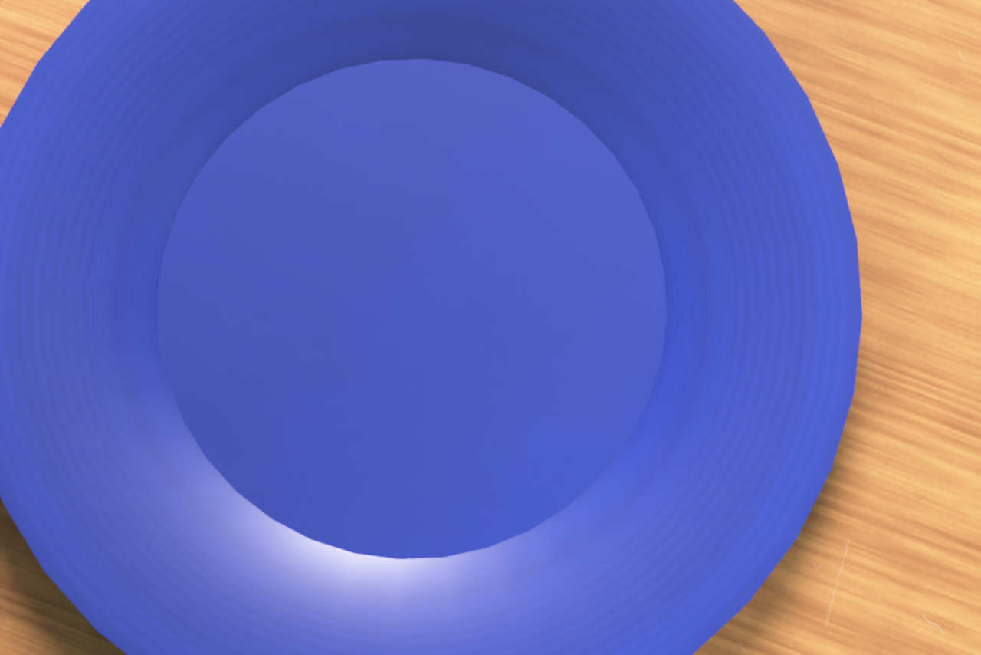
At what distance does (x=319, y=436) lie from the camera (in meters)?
0.70

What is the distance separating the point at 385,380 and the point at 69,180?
0.304 feet

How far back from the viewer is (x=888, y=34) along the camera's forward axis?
2.360ft

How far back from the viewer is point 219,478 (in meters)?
0.69

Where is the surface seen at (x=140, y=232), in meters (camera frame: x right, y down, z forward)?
(-0.087, -0.024, 0.703)

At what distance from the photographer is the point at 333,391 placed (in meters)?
0.70

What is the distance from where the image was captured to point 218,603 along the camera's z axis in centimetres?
68.2

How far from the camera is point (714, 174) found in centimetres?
70.2

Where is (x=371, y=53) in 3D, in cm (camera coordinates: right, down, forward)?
(-3.0, -6.9, 71.4)

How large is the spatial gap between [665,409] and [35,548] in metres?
0.16

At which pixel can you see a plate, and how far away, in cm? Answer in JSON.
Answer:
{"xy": [418, 323], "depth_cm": 70.2}

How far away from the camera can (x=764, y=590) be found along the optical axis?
69.3 centimetres

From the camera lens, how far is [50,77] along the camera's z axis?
2.307 feet

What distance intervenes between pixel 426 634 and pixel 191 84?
150mm

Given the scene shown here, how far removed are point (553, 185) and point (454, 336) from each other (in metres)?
0.05
